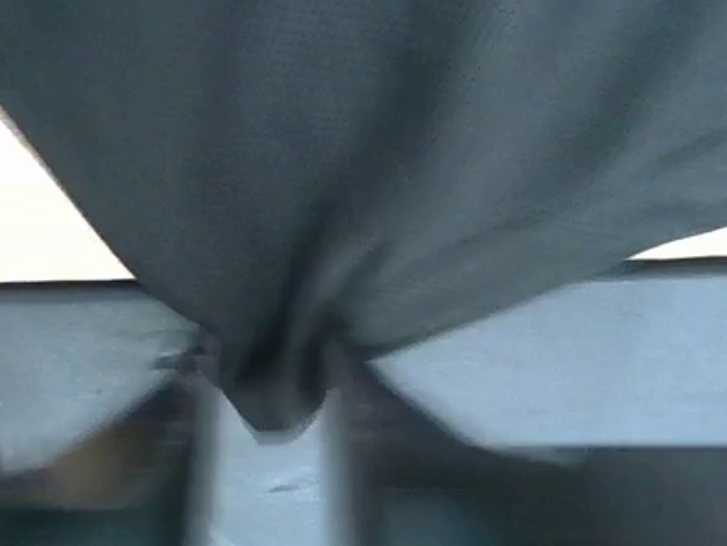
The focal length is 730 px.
Looking at this photo, what's the depth of point (266, 539)? Use centimeters.

About 18.1cm

Nearer to camera: point (133, 463), or point (508, 189)?

Point (133, 463)

How far away from the viewer does point (508, 222) sit? Use centimeters.

About 13.3cm

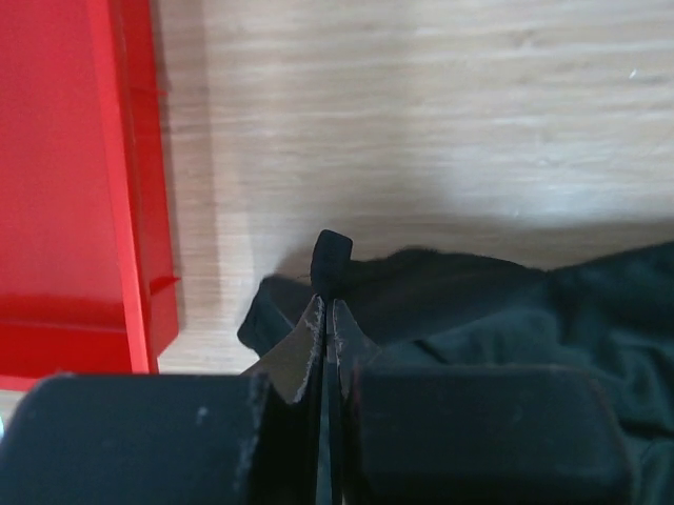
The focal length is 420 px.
Looking at this photo, what's the depth of point (192, 134)? Use centimeters.

About 32.0cm

How far away from the viewer does point (550, 205) sit? Use centimeters.

About 29.6cm

